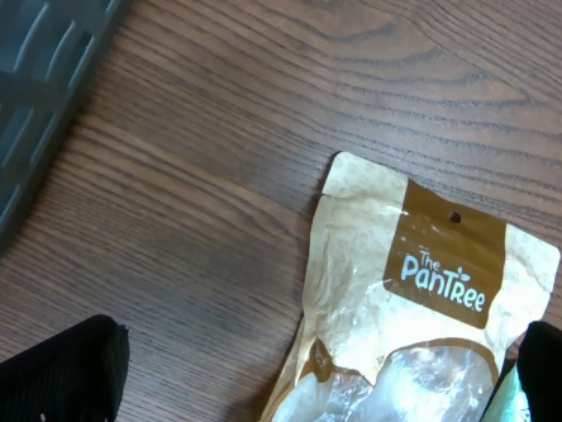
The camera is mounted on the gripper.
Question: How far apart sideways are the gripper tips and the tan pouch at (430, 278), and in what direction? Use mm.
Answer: 60 mm to the right.

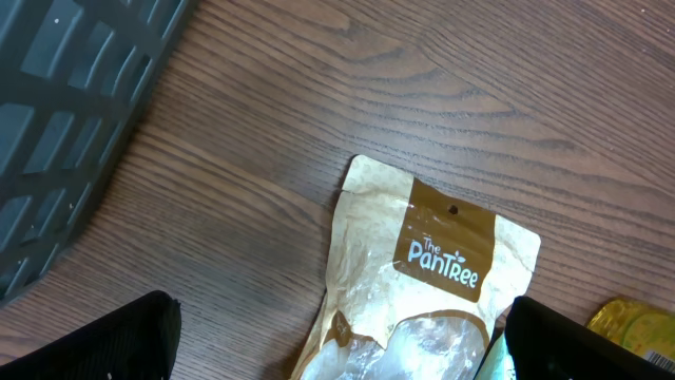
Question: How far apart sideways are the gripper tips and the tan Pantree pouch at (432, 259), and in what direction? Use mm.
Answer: 60 mm to the right.

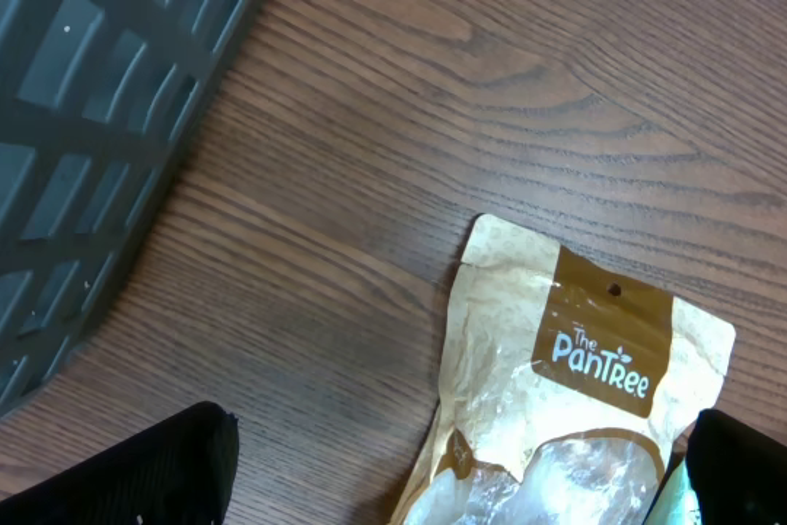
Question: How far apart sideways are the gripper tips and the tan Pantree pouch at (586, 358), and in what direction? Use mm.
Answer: 60 mm to the right.

